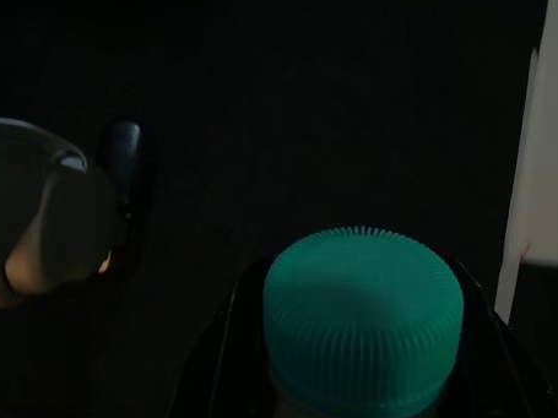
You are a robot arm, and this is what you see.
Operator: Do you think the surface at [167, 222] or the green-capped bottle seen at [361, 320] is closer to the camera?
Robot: The green-capped bottle seen at [361, 320]
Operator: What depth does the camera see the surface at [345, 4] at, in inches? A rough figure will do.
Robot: 24 inches
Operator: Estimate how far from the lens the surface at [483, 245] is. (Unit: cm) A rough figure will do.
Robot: 65 centimetres
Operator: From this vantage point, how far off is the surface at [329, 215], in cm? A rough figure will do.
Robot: 63 centimetres
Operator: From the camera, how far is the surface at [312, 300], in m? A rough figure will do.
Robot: 0.07 metres
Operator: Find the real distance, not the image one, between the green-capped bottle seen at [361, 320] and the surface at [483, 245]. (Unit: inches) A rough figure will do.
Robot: 26 inches
